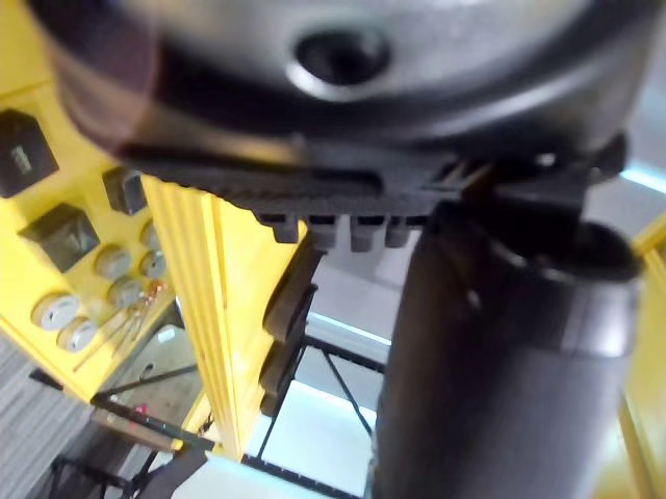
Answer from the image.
Looking at this photo, what's the depth of point <203, 265>? No need to be exact.

around 10 in

Of point <245, 168> and point <228, 213>, which one is farther from the camera?

point <228, 213>

Find out if point <203, 86> is farther than 3 in from the camera
(yes/no)

no

Is point <526, 133> at less than 3.2 in from the camera? (yes/no)

yes

